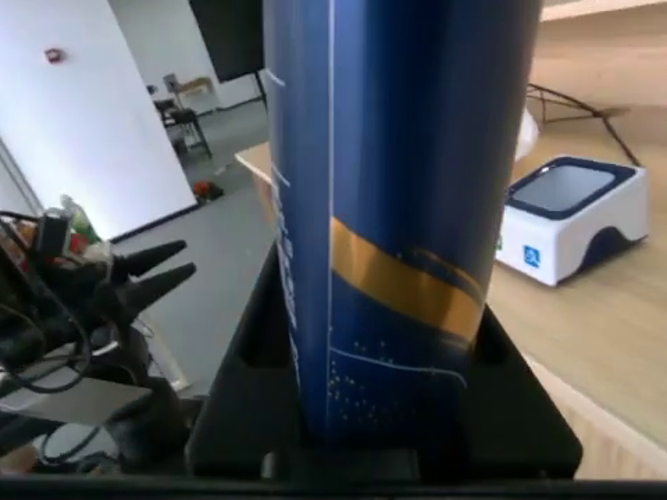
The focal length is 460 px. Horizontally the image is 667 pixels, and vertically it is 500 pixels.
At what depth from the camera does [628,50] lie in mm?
662

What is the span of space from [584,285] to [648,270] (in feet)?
0.162

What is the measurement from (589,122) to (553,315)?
44.2 cm

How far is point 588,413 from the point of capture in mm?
276

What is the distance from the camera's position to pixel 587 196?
365mm

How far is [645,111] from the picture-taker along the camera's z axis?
0.639m

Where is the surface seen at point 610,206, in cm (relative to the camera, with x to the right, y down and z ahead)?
(21.6, -3.4, 35.7)

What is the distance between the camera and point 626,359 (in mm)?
296

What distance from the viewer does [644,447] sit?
0.808 ft

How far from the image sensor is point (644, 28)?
2.062 ft

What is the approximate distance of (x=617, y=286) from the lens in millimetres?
354

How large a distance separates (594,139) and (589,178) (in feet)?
0.905

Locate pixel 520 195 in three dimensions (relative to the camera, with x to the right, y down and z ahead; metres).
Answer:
(0.165, -0.049, 0.406)

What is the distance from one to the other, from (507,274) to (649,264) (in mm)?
106

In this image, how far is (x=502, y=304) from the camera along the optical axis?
1.235 ft

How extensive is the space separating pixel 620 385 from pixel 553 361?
1.59 inches

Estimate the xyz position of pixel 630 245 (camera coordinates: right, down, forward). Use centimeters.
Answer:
(24.8, -0.4, 38.3)
